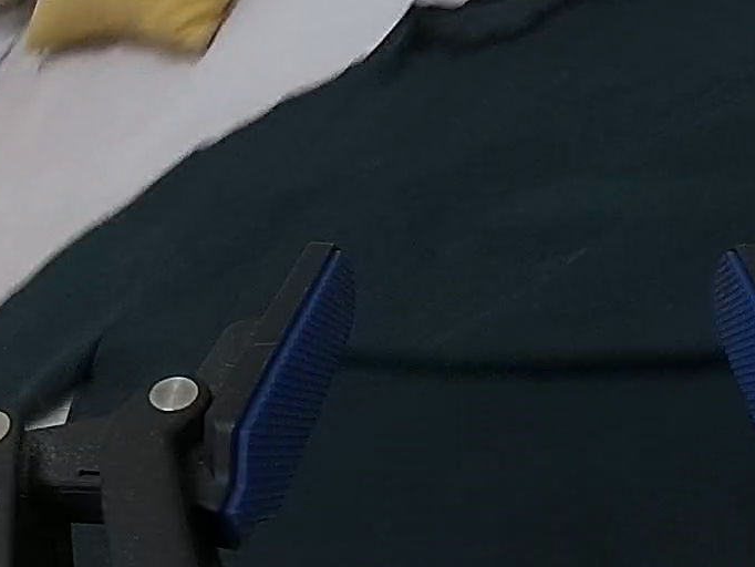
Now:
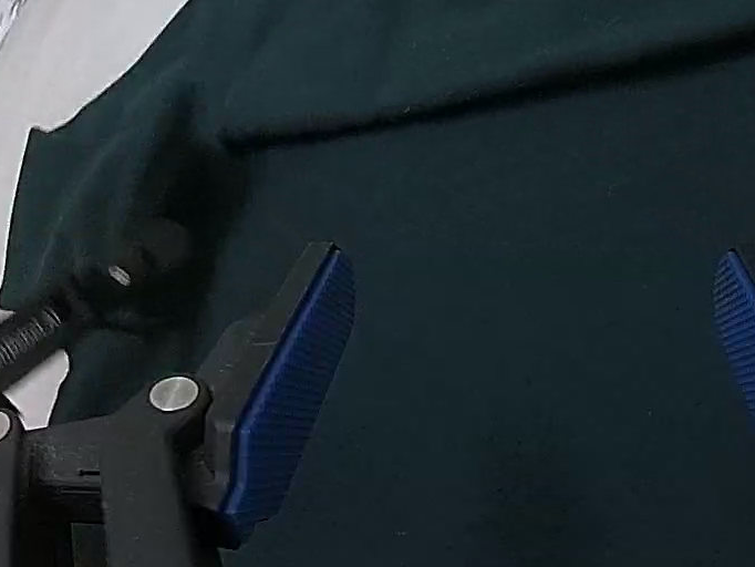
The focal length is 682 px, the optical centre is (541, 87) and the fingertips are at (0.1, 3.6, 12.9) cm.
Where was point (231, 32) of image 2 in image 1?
[241, 210]
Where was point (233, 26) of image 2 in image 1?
[242, 203]
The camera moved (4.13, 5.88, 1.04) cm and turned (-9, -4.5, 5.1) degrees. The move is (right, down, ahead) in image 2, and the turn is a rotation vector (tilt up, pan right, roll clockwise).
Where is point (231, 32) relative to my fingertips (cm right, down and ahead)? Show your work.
Match in image 1: (241, 210)
Lens distortion: too large to triangulate
Estimated depth ~ 32.6 cm
Right of the camera ~ -16.0 cm
Down from the camera ~ -2.8 cm
Offset = (right, down, depth) - fingertips = (-16.0, -2.8, 32.6) - (0.1, 3.6, 12.9) = (-16.1, -6.4, 19.7) cm
Between the fingers? no
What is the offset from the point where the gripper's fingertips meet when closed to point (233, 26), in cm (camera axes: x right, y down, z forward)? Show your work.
Match in image 1: (242, 203)
Lens distortion: too large to triangulate
Estimated depth ~ 32.7 cm
Right of the camera ~ -16.0 cm
Down from the camera ~ -3.2 cm
Offset = (right, down, depth) - fingertips = (-16.0, -3.2, 32.7) - (0.1, 3.6, 12.9) = (-16.1, -6.8, 19.8) cm
Between the fingers? no
